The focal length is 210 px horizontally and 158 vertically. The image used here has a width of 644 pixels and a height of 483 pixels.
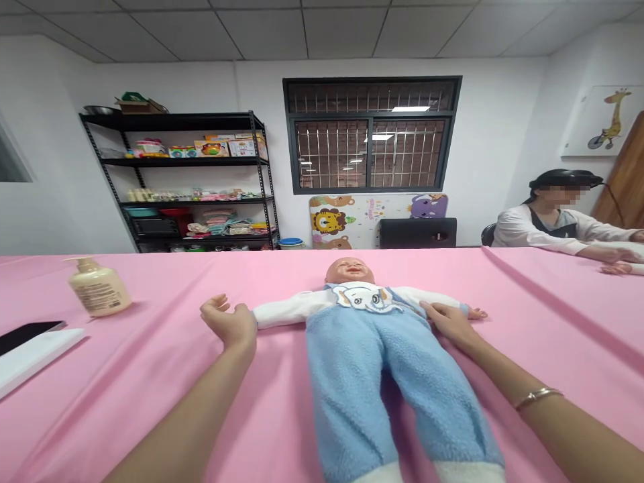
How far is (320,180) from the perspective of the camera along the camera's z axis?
8.423 ft

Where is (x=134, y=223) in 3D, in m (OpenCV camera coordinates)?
(-2.101, -0.269, 2.497)

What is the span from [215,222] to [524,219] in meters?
2.661

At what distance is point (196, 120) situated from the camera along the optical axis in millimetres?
1881

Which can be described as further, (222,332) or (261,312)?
(261,312)

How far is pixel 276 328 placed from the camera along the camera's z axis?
0.418m

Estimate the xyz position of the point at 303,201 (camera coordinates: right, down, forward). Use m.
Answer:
(-0.192, -0.587, 2.344)

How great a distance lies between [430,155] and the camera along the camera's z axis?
243.2 centimetres

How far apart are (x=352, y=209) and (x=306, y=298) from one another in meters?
2.083

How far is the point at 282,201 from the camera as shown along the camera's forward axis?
2446 mm

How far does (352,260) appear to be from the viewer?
506mm

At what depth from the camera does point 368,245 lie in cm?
251.6

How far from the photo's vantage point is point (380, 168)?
2.712 m

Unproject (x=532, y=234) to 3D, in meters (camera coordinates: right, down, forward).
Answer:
(0.978, -0.044, 0.957)

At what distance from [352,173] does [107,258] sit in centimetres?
235.0

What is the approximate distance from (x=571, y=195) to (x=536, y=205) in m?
0.132

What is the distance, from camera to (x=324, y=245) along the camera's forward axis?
8.192ft

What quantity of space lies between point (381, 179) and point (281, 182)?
1.274 metres

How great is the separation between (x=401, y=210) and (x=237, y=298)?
7.692 ft
